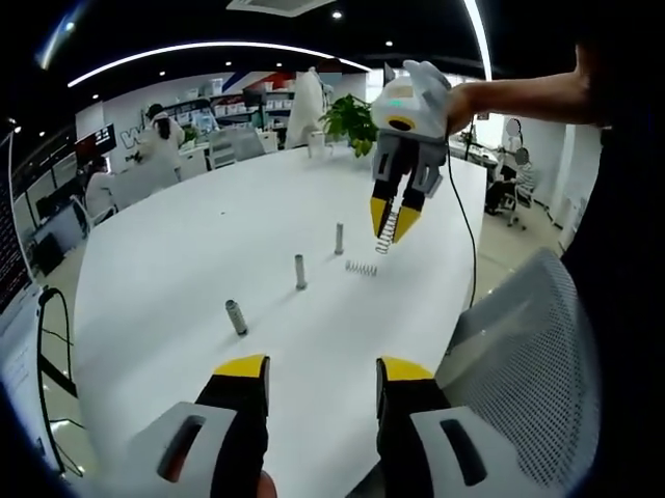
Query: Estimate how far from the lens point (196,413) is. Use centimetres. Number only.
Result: 4.9
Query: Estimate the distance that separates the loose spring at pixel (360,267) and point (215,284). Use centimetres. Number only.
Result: 24.6
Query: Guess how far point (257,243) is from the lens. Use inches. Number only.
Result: 16.8
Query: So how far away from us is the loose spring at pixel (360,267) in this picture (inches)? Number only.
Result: 14.6
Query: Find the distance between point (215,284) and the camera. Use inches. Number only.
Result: 13.1
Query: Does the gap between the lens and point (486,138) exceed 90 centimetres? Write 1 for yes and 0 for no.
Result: 1
